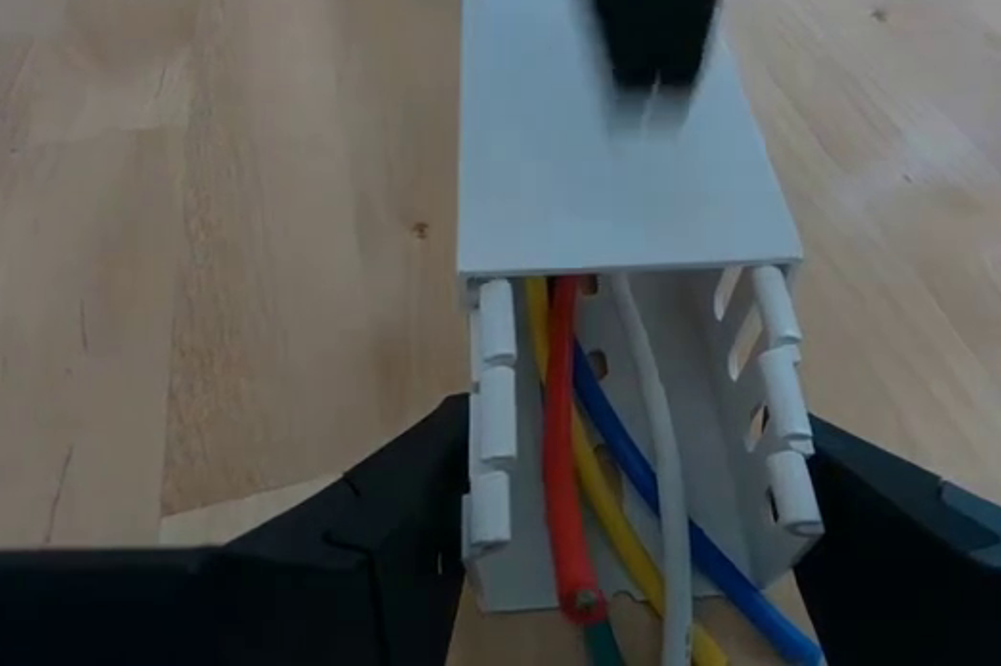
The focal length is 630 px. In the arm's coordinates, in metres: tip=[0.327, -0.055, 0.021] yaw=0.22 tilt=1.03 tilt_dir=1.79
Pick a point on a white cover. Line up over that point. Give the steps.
White cover: pixel (611, 152)
Where the gripper would land: (616, 443)
Gap right in the image ≈ -0.002 m
Gap up in the image ≈ 0.029 m
Image right, in the arm's axes = (cos(yaw), sin(yaw)) = (cos(0.22), sin(0.22)) = (0.976, 0.218)
Image up, in the arm's axes = (-sin(yaw), cos(yaw)) = (-0.218, 0.976)
Move = gap right × image right + gap up × image up = -0.002 × (0.976, 0.218) + 0.029 × (-0.218, 0.976) = (-0.008, 0.028) m
Target = tip + move = (0.327, -0.055) + (-0.008, 0.028) = (0.319, -0.027) m
Distance to move = √((-0.008)² + 0.028²) = 0.029 m
Lined up before moving (within 0.02 m)? 0.029 ≥ 0.02, so no
